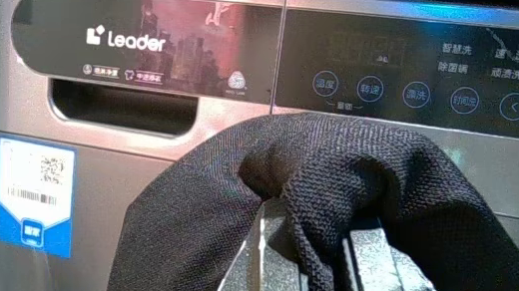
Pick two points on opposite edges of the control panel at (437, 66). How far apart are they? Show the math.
Actual size ≈ 5.3 cm
Opposite edges: (431, 124), (442, 22)
Apparent size = sqrt((442 - 431)^2 + (124 - 22)^2) = 103 px
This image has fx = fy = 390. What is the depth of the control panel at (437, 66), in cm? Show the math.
Depth = focal length * actual size / apparent size = 390 * 5.3 / 103 = 20.1 cm
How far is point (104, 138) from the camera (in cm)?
25.0
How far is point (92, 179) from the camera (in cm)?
25.2
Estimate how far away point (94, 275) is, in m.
0.264
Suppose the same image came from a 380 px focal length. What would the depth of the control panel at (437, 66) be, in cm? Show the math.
Depth = focal length * actual size / apparent size = 380 * 5.3 / 103 = 19.6 cm
